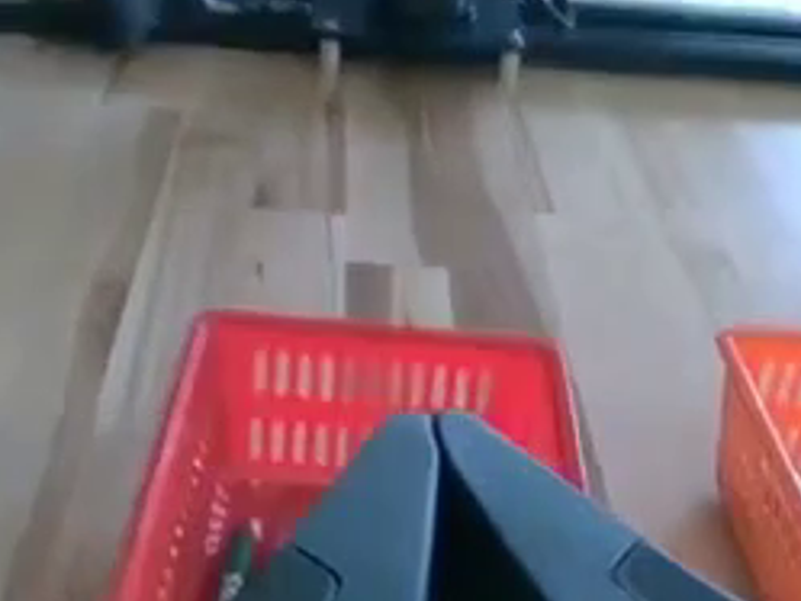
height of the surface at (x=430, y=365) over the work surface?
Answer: 5 cm
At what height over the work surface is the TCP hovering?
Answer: 18 cm
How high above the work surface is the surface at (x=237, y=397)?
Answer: 3 cm
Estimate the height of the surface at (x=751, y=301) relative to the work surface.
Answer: 0 cm
